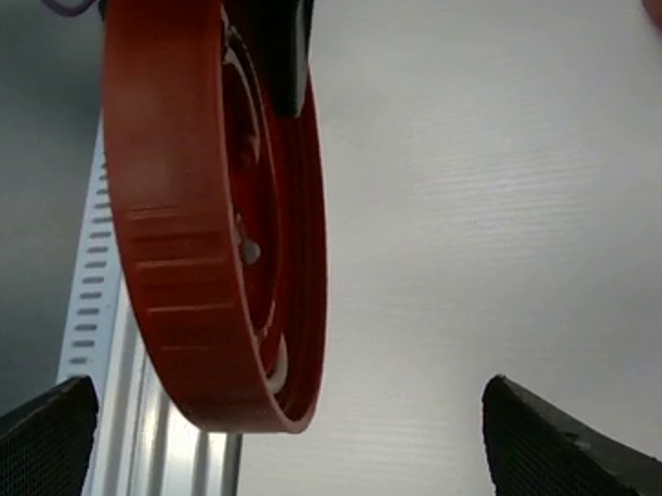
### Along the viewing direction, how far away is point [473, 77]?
0.440 meters

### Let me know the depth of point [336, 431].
0.390 meters

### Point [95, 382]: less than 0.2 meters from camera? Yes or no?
No

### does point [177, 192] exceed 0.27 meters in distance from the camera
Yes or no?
No

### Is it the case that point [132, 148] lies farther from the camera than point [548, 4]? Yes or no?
No

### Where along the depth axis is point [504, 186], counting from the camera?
0.410 meters

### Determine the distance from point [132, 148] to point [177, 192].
0.010 meters

